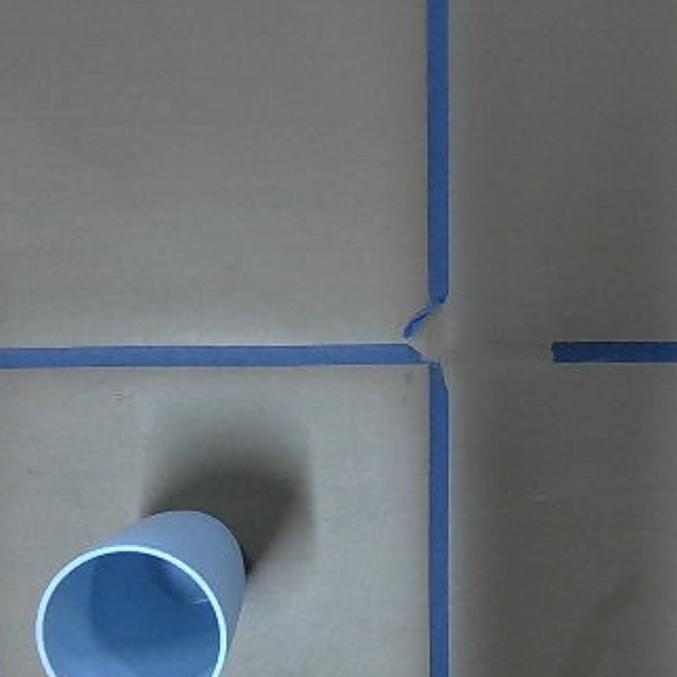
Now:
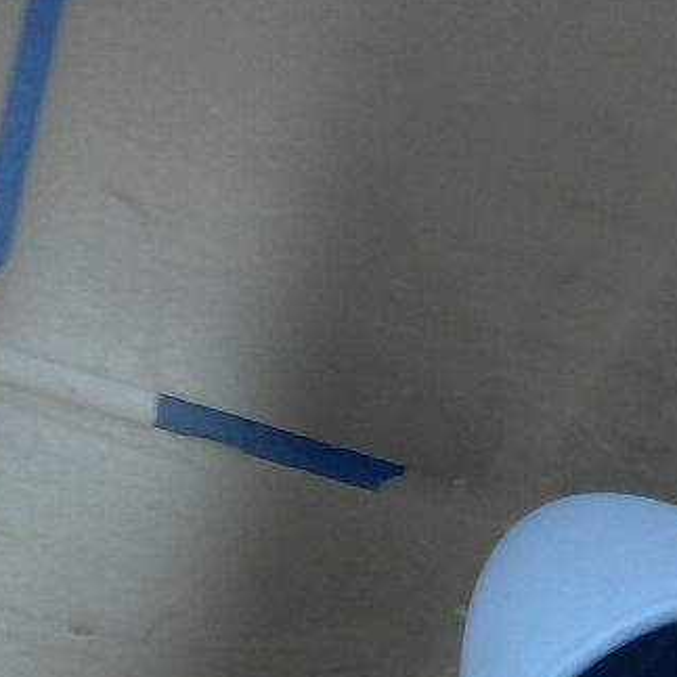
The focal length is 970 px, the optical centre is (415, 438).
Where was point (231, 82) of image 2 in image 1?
[553, 156]
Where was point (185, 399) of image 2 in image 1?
[568, 340]
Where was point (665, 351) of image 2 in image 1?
out of view
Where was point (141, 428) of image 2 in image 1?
[546, 367]
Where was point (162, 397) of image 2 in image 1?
[554, 343]
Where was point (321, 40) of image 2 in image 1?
[597, 118]
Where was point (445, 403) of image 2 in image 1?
out of view
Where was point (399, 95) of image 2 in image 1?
[647, 133]
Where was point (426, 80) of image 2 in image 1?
[660, 120]
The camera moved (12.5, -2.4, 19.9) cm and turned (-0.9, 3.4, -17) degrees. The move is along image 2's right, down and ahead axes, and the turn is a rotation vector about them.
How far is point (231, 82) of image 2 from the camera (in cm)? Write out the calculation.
Match in image 1: (553, 156)
Lens distortion: small
Without the rotation = (553, 156) rotated by (0.9, -3.4, 17) degrees = (574, 186)
Parallax in x = 574 - 231 = 343 px
Pixels from centre = 574 - 415 = 159 px
Depth = (focal length · move right - pixels from centre · move ahead) / parallax = (970 · 12.5 - 159 · 19.9) / 343 = (12125 - 3164.1) / 343 = 8960.9 / 343 = 26.1 cm
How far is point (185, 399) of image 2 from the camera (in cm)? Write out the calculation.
Match in image 1: (568, 340)
Lens distortion: small
Without the rotation = (568, 340) rotated by (0.9, -3.4, 17) degrees = (534, 366)
Parallax in x = 534 - 185 = 349 px
Pixels from centre = 534 - 415 = 119 px
Depth = (focal length · move right - pixels from centre · move ahead) / parallax = (970 · 12.5 - 119 · 19.9) / 349 = (12125 - 2368.1) / 349 = 9756.9 / 349 = 28.0 cm
